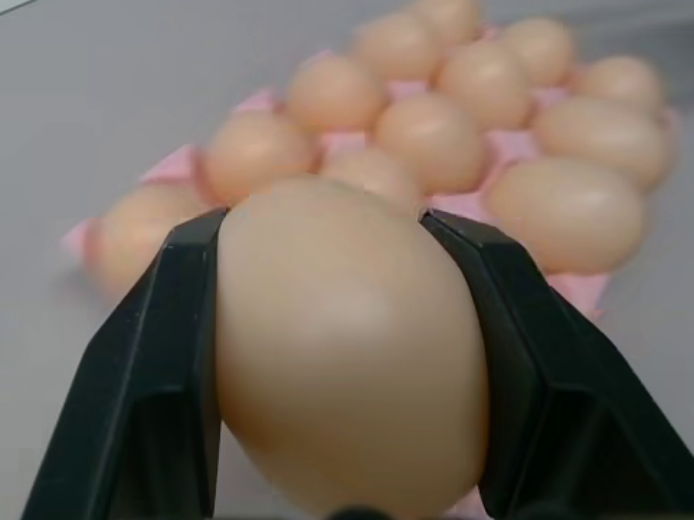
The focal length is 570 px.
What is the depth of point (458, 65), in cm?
22.3
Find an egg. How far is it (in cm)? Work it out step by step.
Position in the image: (578, 215)
Edge pixels: (519, 163), (624, 262)
Span in the image = √((624 - 519)² + (262 - 163)²) = 144 px
True span ≈ 4.2 cm
Distance from the camera = focal length · true span / span in the image = 570 · 4.2 / 144 = 16.6 cm
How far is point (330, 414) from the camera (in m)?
0.068
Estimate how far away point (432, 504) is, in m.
0.069
